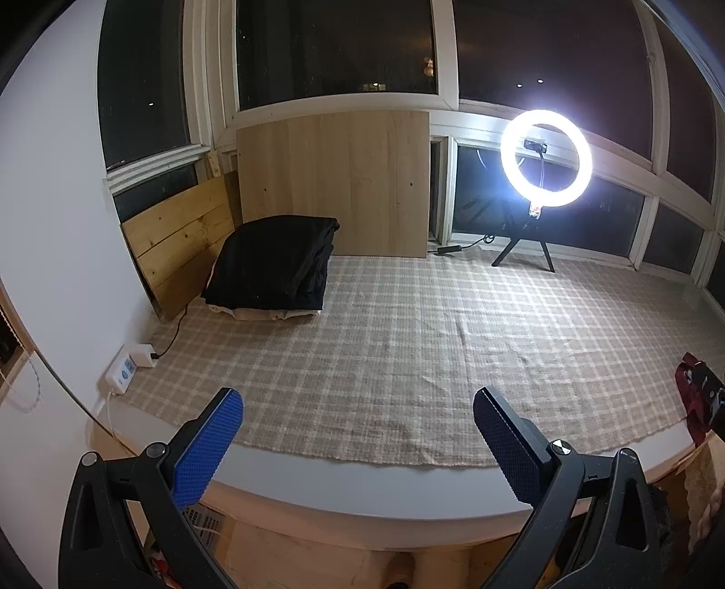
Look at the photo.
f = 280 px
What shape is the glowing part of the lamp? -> The glowing part of the lamp is a ring.
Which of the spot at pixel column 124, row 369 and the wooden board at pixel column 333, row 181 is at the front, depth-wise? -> the spot at pixel column 124, row 369
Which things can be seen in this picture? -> In view are a lit lamp on a stand, a folded black cloth, wooden boards, a checked cloth, a white plug, windows and two gripper fingers.
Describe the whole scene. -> A wide ledge by some windows is covered with a beige checked cloth, and it is dark outside. A folded black cloth sits on the left near some wooden boards, and a bright lamp stands by the glass on the right. Two gripper fingers reach in from the bottom of the photo.
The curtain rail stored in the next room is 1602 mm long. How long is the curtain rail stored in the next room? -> The curtain rail is 1602 mm long.
